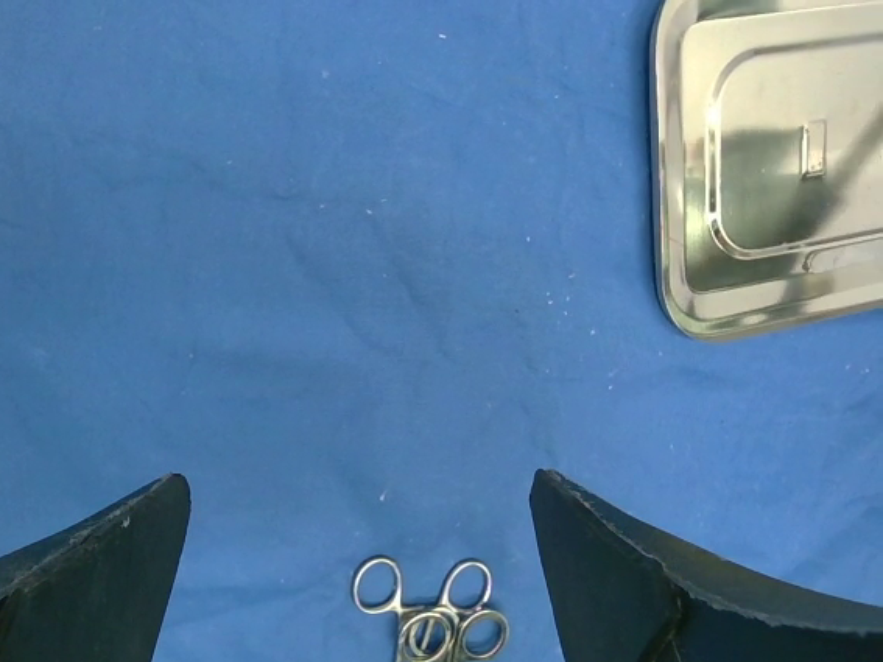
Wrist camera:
I need to know whether the instrument located at column 435, row 631 is less than 100 mm from the hand's fingertips.
Answer:
No.
